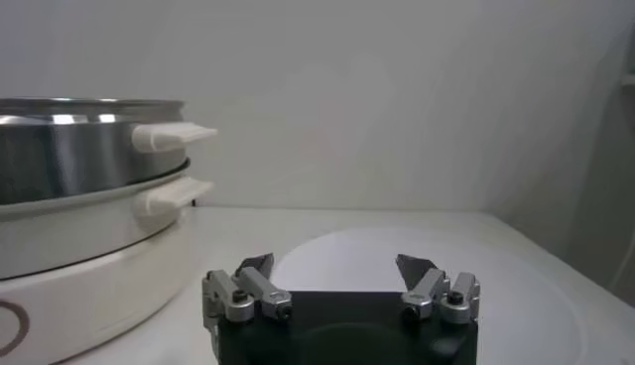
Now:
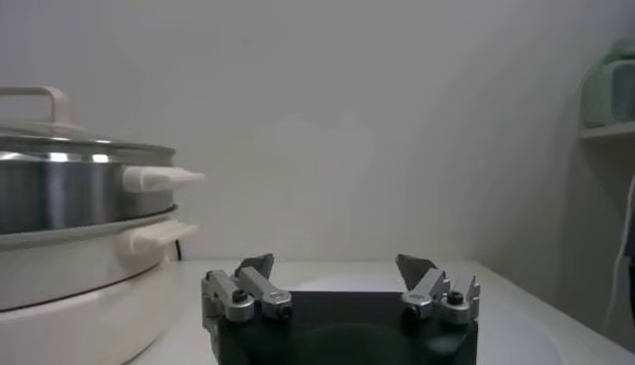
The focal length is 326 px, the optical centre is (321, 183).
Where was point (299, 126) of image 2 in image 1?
[312, 70]
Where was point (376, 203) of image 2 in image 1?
[391, 153]
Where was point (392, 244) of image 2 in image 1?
[405, 195]
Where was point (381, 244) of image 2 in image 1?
[394, 194]
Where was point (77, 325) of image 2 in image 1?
[103, 285]
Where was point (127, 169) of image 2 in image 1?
[136, 128]
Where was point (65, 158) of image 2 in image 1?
[70, 120]
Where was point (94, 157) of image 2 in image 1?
[101, 117]
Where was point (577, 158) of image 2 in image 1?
[613, 108]
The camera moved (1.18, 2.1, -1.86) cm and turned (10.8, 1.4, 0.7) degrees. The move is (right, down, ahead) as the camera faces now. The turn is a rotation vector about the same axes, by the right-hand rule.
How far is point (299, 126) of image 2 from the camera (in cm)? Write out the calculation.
Same point in image 1: (312, 70)
Lens distortion: small
With the camera's turn undone = (312, 70) rotated by (-10.8, -1.4, -0.7) degrees = (304, 135)
Disparity in y = 135 - 126 = 9 px, too small to triangulate
Depth ≈ 67.2 cm
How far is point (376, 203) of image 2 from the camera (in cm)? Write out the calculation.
Same point in image 1: (391, 153)
Lens distortion: small
With the camera's turn undone = (391, 153) rotated by (-10.8, -1.4, -0.7) degrees = (383, 214)
Disparity in y = 214 - 203 = 11 px
Pixels from centre = 214 - 183 = 31 px
Depth = (focal length * move down - pixels from centre * move ahead) / disparity = (326 * 2.1 - 31 * (-1.86)) / 11 = (684.6 - (-57.66)) / 11 = 742.26 / 11 = 67.5 cm
